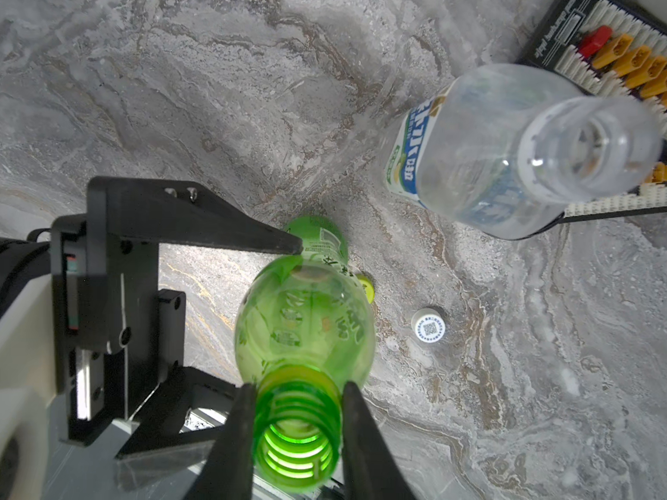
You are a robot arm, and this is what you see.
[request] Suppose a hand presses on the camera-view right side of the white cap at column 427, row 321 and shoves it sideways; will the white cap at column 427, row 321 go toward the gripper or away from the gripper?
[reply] toward the gripper
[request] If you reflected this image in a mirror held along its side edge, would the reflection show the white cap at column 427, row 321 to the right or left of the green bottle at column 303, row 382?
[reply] left
